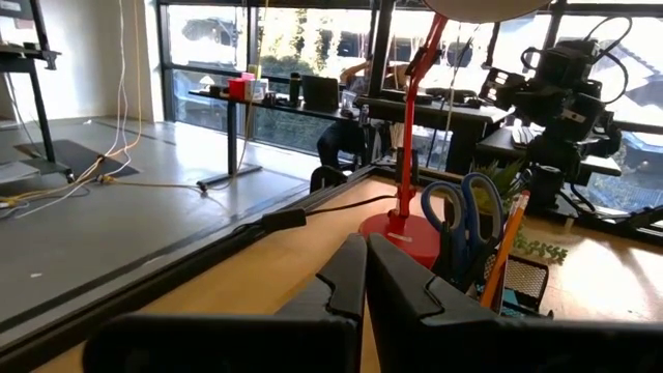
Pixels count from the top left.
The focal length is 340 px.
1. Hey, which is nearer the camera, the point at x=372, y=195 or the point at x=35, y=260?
The point at x=372, y=195 is closer to the camera.
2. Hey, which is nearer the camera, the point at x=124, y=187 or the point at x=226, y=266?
The point at x=226, y=266 is closer to the camera.
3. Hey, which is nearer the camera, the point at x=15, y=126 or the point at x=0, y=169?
The point at x=0, y=169 is closer to the camera.
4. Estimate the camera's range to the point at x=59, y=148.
3.15m from the camera.
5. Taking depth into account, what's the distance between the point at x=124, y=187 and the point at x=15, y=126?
Estimated: 1.89m.
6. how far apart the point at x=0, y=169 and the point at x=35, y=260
My estimate is 1.19m.
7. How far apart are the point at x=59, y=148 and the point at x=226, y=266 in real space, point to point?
About 3.75m, straight-line.
